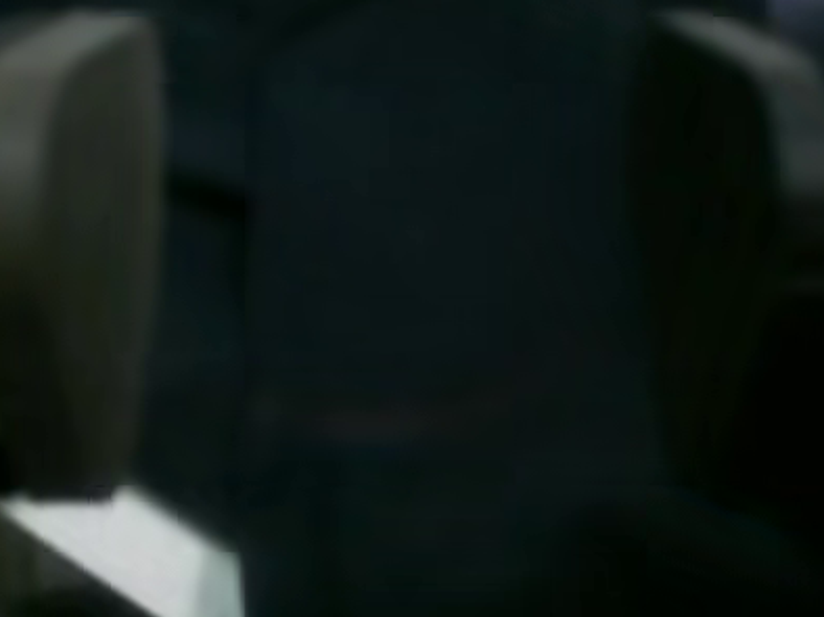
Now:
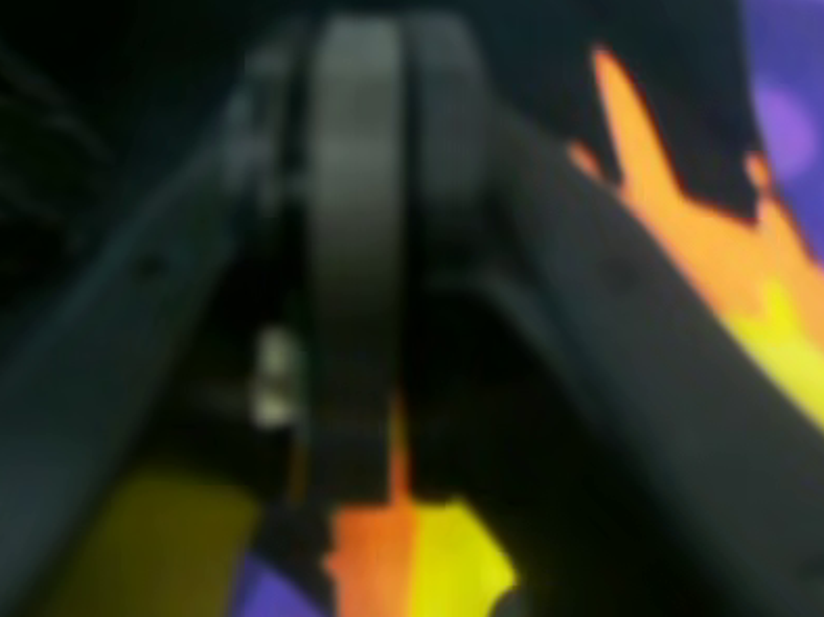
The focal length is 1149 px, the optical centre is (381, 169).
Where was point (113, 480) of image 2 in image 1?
on the gripper
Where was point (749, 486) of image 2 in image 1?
on the gripper
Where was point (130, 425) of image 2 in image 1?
on the gripper
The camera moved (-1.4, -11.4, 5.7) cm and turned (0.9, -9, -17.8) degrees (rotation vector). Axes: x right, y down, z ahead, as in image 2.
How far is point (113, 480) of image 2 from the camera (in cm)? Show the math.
Match in image 1: it moves with the camera, so can't triangulate
Depth ≈ 6.7 cm
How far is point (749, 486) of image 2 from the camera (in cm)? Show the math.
Match in image 1: it moves with the camera, so can't triangulate
Depth ≈ 6.3 cm
